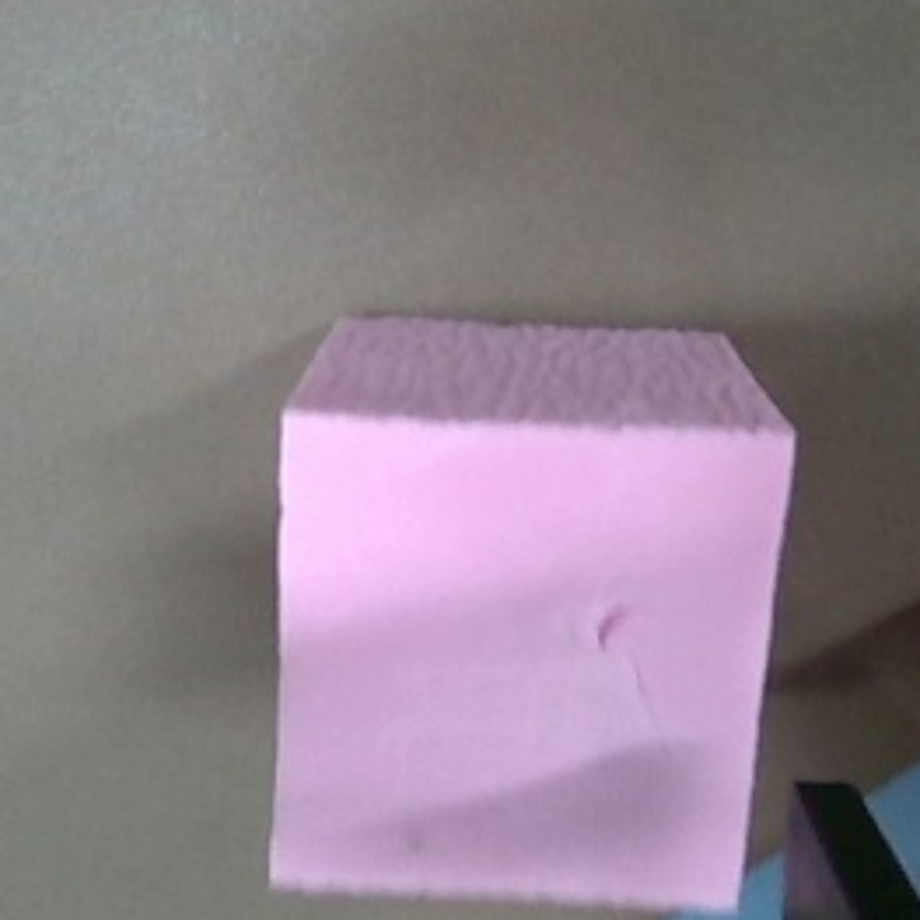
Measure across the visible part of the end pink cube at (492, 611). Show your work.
Actual span ≈ 5.8 cm
Edge pixels: (278, 599), (770, 627)
Span in the image = √((770 - 278)² + (627 - 599)²) = 493 px
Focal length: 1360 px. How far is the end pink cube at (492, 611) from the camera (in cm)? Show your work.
Distance from the camera = focal length · actual span / span in the image = 1360 · 5.8 / 493 = 16.0 cm
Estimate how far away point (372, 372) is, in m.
0.178
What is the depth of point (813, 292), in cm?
21.3
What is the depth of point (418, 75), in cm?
20.9
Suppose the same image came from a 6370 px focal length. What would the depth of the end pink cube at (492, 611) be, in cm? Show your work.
Distance from the camera = focal length · actual span / span in the image = 6370 · 5.8 / 493 = 74.9 cm
